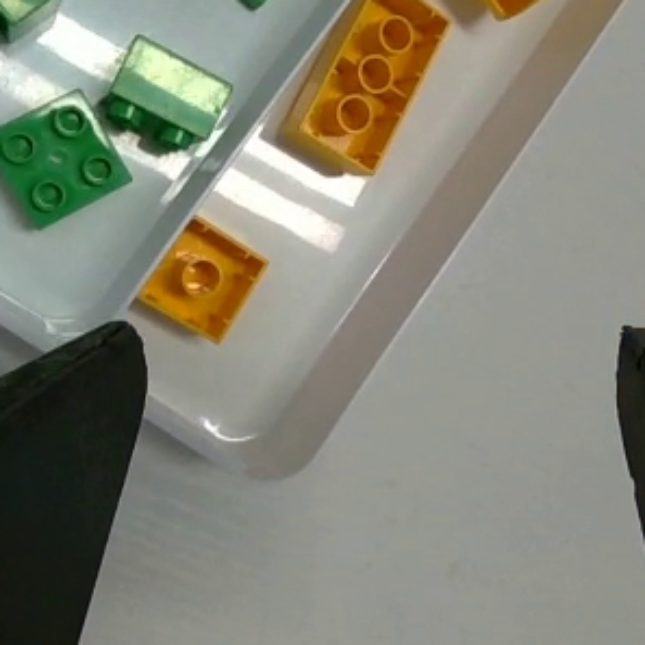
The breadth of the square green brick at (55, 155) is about thirty-two millimetres.
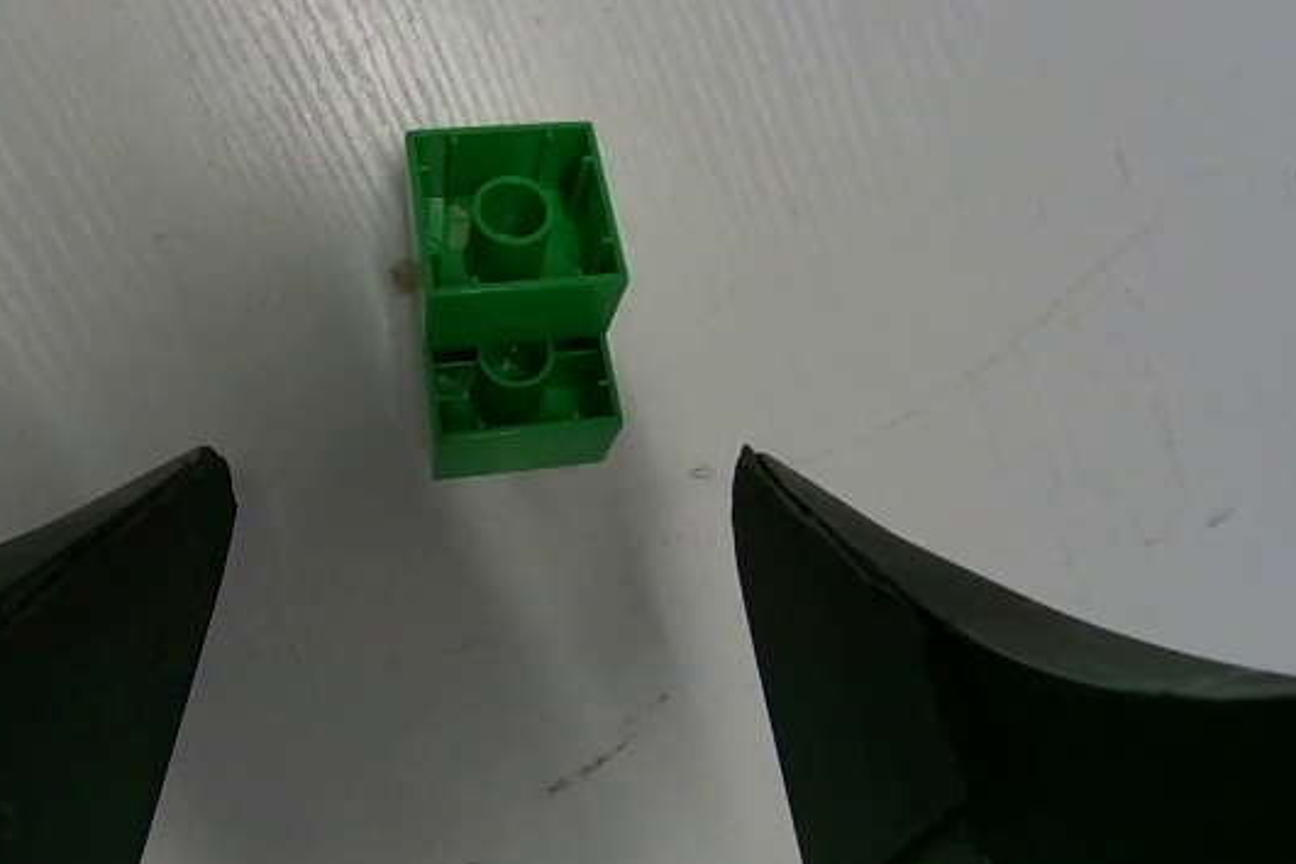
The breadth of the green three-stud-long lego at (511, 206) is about thirty-one millimetres.
